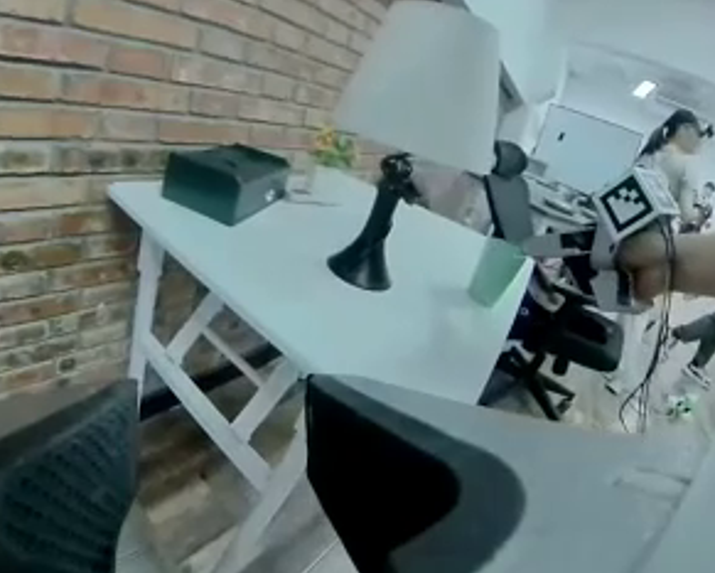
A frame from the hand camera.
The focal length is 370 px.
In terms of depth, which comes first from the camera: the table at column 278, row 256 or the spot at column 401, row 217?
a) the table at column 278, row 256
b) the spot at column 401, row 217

a

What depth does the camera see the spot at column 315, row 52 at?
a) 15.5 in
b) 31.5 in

b

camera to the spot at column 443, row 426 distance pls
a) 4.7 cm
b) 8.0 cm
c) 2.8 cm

b

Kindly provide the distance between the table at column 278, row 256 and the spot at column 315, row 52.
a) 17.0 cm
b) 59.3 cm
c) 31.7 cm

b

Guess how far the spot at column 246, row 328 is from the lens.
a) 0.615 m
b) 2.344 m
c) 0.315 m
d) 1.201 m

d

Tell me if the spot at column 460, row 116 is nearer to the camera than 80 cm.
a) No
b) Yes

b

